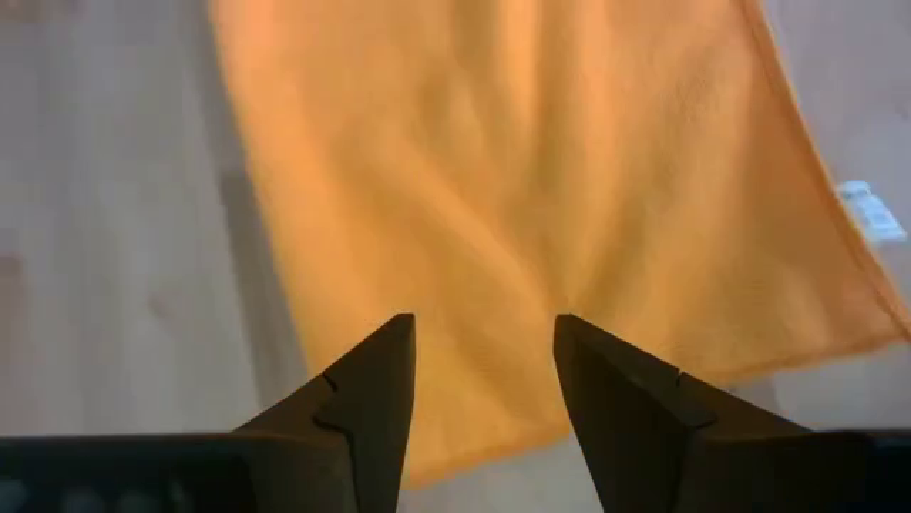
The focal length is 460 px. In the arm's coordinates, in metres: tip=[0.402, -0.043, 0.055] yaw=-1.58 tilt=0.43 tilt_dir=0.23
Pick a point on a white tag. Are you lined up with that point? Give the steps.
White tag: at (871, 214)
Where the gripper would land: (503, 317)
Error right in the image ~ 0.134 m
Error up in the image ~ 0.037 m
Image right, in the arm's axes = (cos(yaw), sin(yaw)) = (cos(-1.58), sin(-1.58)) = (-0.009, -1.000)
Image up, in the arm's axes = (-sin(yaw), cos(yaw)) = (1.000, -0.009)
Move = error right * image right + error up * image up = 0.134 * (-0.009, -1.000) + 0.037 * (1.000, -0.009) = (0.036, -0.134) m
Goal = tip + move = (0.402, -0.043) + (0.036, -0.134) = (0.438, -0.177) m
Length of the move = sqrt(0.036**2 + (-0.134)**2) = 0.139 m
Lined up (within 0.02 m)? 0.139 >= 0.02, so no
